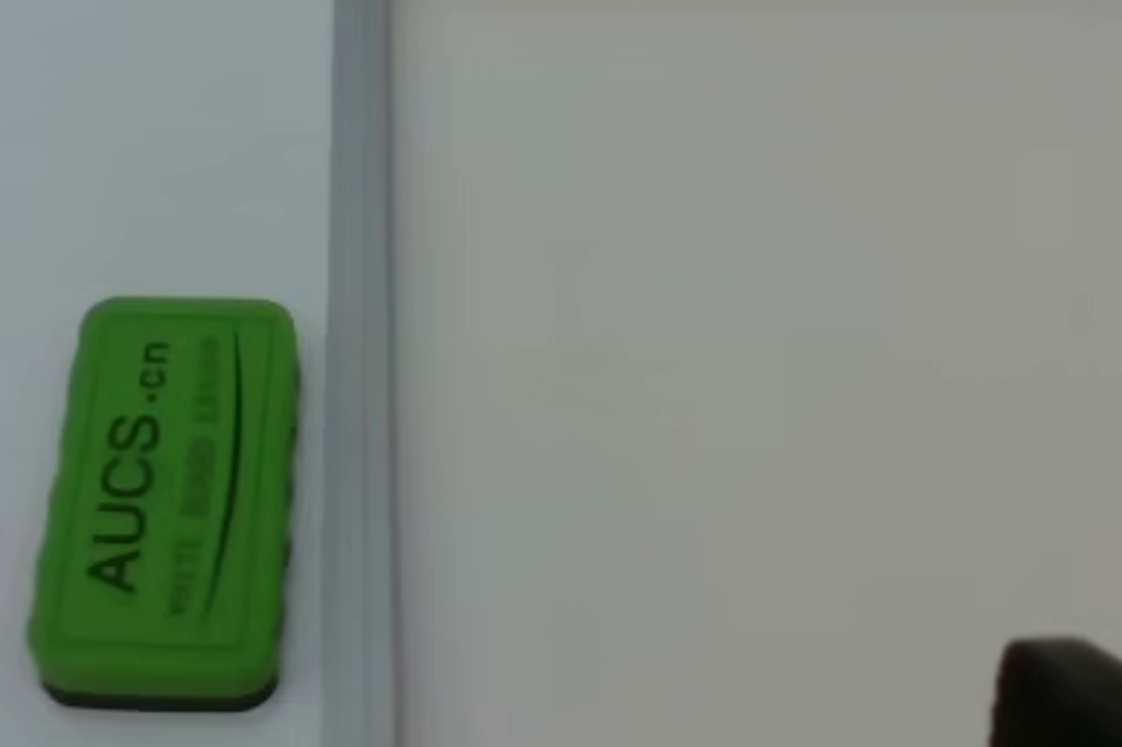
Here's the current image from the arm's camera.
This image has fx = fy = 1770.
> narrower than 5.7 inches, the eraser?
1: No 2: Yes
2
